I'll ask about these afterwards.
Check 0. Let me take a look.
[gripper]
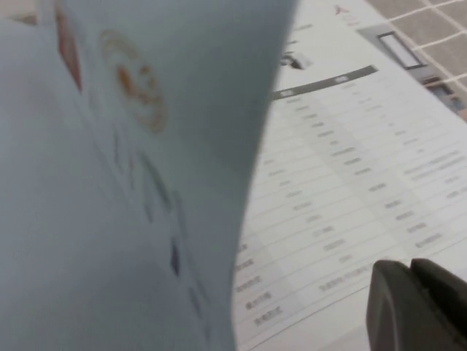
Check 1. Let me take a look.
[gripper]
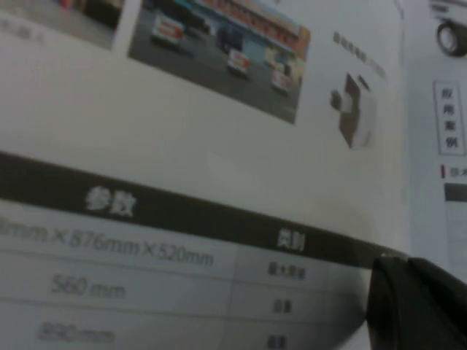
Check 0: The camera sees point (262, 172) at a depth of 27cm.
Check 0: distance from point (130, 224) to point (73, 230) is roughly 3cm
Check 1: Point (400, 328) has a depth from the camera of 8cm.
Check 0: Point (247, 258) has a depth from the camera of 23cm.
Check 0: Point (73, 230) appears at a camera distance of 23cm.
